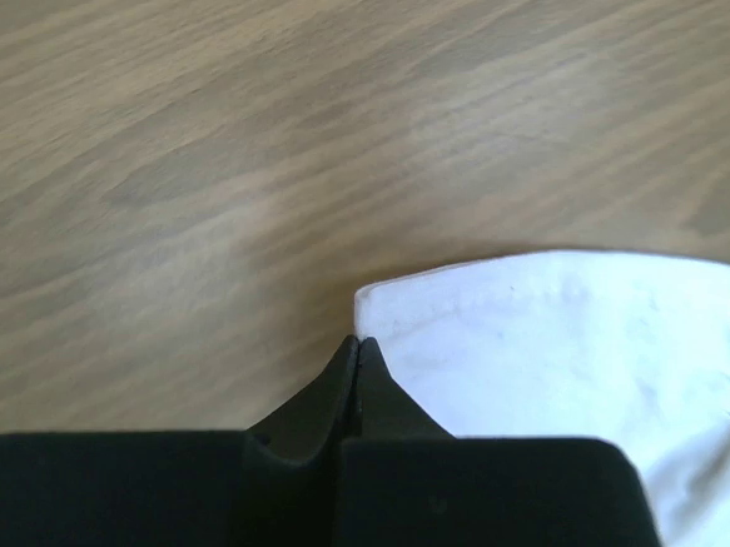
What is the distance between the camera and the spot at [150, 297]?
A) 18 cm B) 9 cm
A)

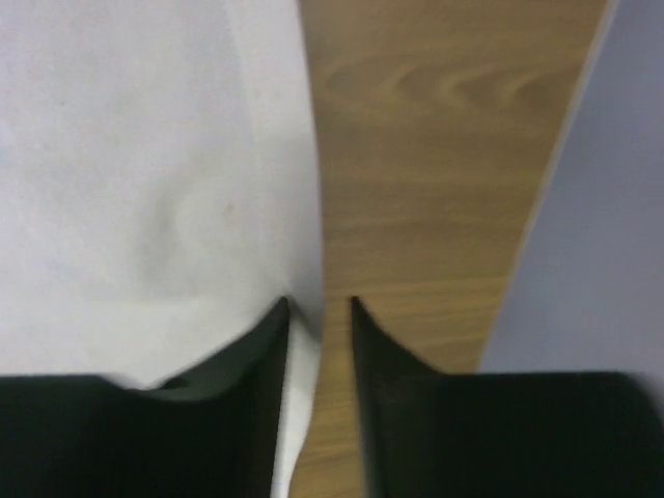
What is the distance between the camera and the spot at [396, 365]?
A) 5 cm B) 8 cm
B)

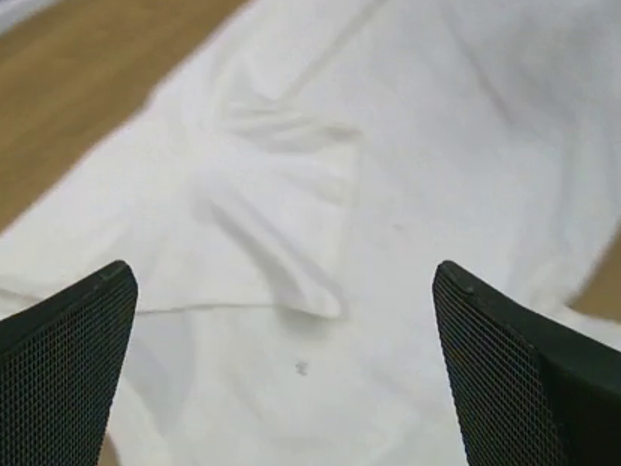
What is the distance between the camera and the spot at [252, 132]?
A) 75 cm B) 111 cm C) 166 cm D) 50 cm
D)

